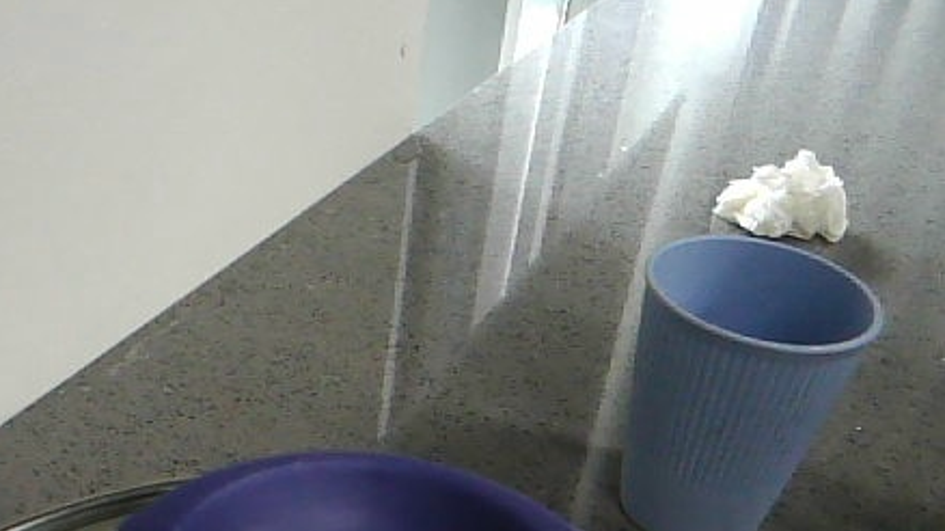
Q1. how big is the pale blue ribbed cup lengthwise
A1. 4.7 inches.

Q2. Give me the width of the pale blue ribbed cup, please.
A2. 2.8 inches.

